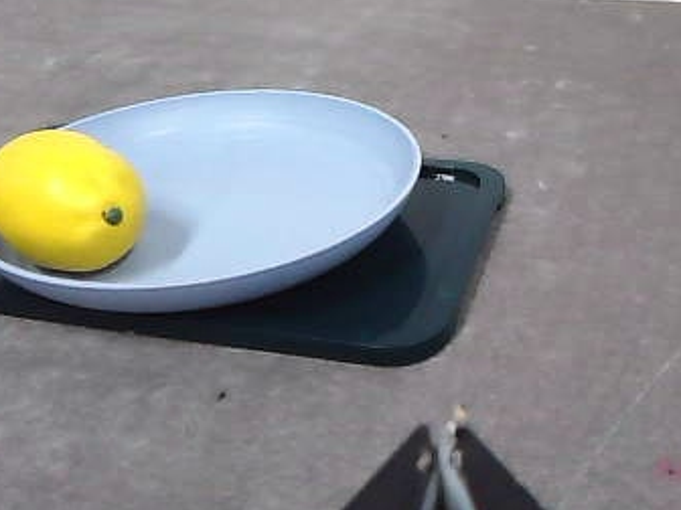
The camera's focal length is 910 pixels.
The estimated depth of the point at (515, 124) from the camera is 52.8 cm.
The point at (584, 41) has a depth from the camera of 64.3 cm.
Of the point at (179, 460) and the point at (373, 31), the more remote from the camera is the point at (373, 31).
